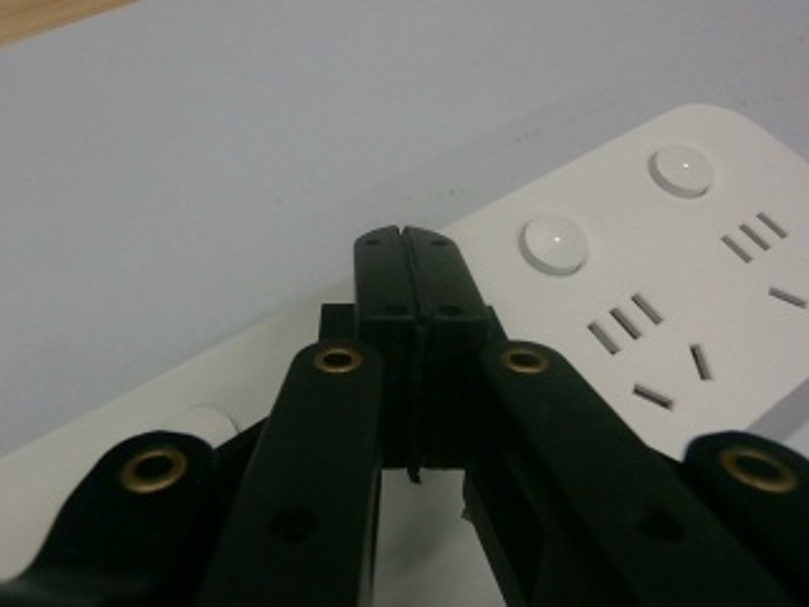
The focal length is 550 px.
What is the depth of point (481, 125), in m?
0.184
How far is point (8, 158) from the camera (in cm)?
17.2
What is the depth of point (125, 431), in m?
0.099
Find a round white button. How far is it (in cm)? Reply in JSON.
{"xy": [554, 241], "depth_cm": 12.2}
